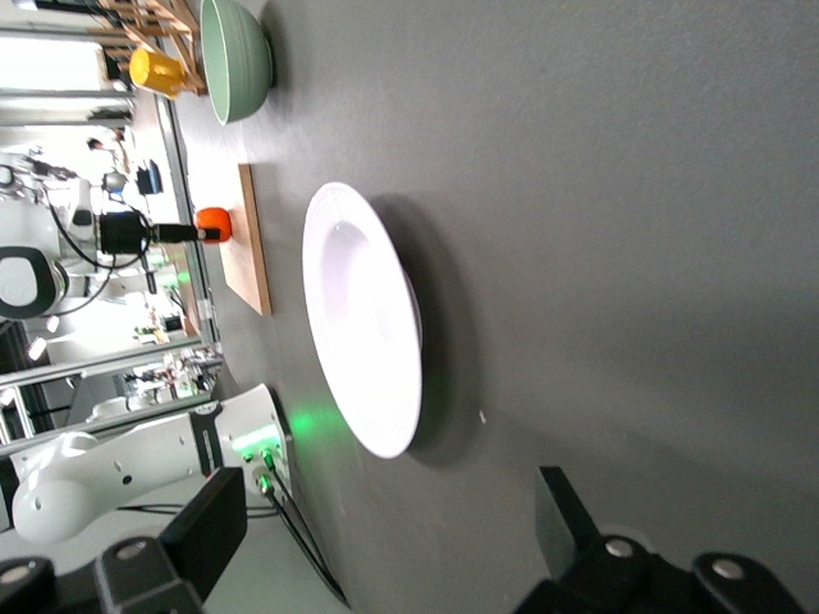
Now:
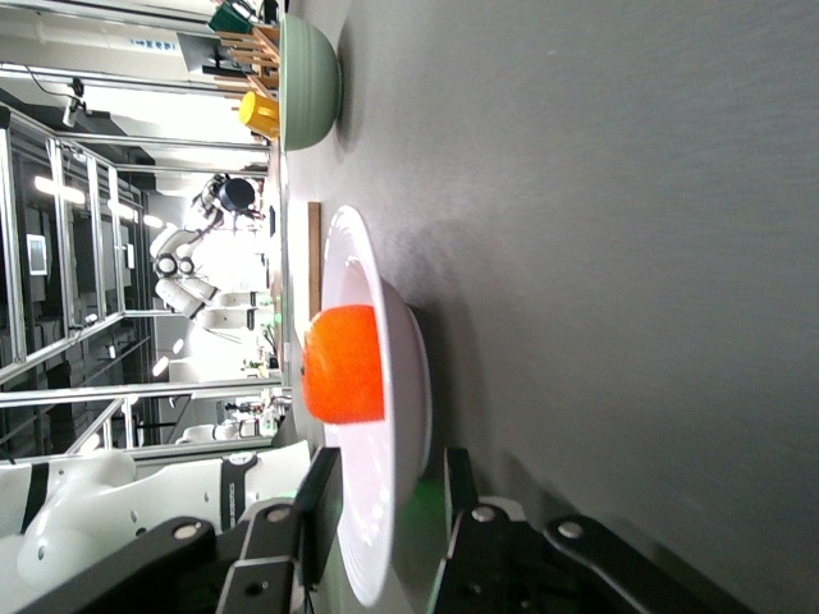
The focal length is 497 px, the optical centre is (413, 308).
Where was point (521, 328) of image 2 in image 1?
[489, 255]
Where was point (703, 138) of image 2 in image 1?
[582, 160]
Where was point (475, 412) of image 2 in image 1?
[459, 311]
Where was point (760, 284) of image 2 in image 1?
[608, 224]
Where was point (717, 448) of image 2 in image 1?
[596, 295]
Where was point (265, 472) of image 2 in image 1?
[232, 417]
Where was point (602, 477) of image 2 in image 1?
[546, 324]
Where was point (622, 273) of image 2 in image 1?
[548, 221]
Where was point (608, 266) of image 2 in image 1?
[541, 218]
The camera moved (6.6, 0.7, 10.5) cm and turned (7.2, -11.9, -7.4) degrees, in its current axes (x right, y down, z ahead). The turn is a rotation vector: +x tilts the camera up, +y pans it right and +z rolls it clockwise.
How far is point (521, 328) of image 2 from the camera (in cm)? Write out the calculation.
Match in image 1: (489, 255)
Lens distortion: small
Corrected for the turn = (489, 255) rotated by (-7.2, 11.9, 7.4) degrees = (602, 334)
Parallax in x = 602 - 521 = 81 px
Pixels from centre = 602 - 413 = 189 px
Depth = (focal length · move right - pixels from centre · move ahead) / parallax = (497 · 6.6 - 189 · 10.5) / 81 = (3280.2 - 1984.5) / 81 = 1295.7 / 81 = 16.0 cm
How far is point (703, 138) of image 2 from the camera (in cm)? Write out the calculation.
Match in image 1: (582, 160)
Lens distortion: small
Corrected for the turn = (582, 160) rotated by (-7.2, 11.9, 7.4) degrees = (717, 246)
Parallax in y = 246 - 138 = 108 px
Pixels from centre = 246 - 308 = -62 px
Depth = (focal length · move down - pixels from centre · move ahead) / parallax = (497 · 0.7 - (-62) · 10.5) / 108 = (347.9 - (-651)) / 108 = 998.9 / 108 = 9.2 cm
